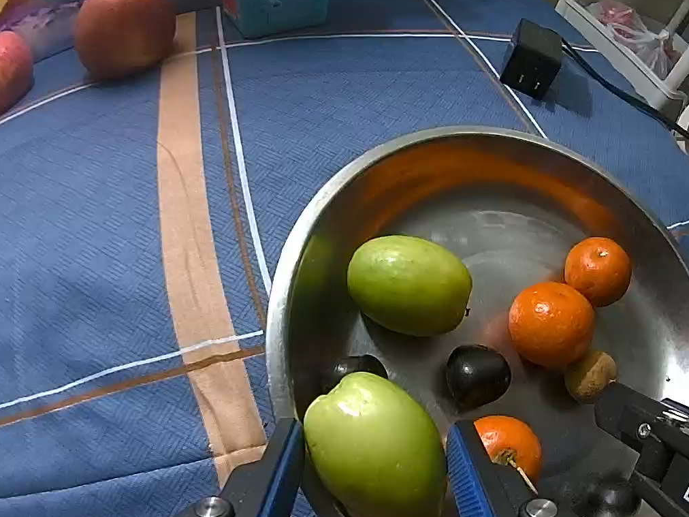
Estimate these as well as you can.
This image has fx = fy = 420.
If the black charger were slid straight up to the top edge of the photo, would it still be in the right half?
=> Yes.
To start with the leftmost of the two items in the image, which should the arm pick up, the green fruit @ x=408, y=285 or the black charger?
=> The green fruit.
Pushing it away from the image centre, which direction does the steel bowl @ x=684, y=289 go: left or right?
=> Right.
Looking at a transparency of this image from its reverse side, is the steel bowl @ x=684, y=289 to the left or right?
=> Left.
